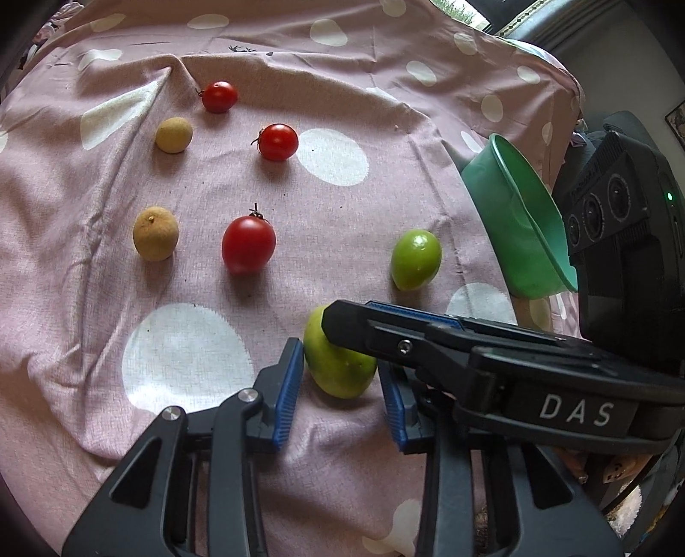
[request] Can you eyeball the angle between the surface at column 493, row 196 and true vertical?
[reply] 10°.
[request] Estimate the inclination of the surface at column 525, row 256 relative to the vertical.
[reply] 11°.
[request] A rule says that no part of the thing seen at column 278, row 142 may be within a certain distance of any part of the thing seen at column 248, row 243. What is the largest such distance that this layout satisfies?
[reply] 6.3 centimeters.
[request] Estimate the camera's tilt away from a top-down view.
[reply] 34°.
